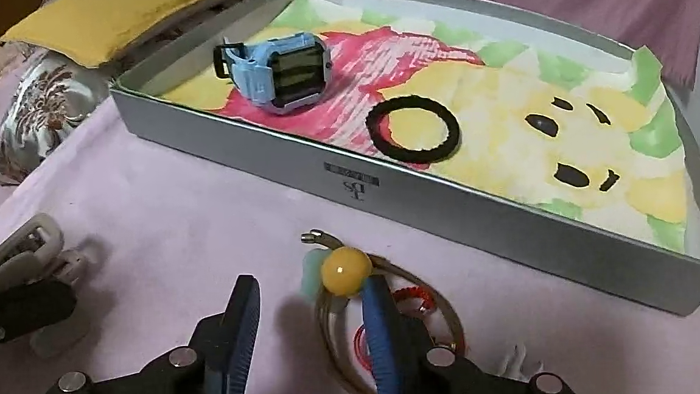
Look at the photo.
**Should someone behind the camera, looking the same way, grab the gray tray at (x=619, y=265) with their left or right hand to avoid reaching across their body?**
right

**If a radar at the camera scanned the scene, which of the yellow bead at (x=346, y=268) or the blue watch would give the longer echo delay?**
the blue watch

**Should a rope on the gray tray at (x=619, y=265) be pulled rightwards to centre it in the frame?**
no

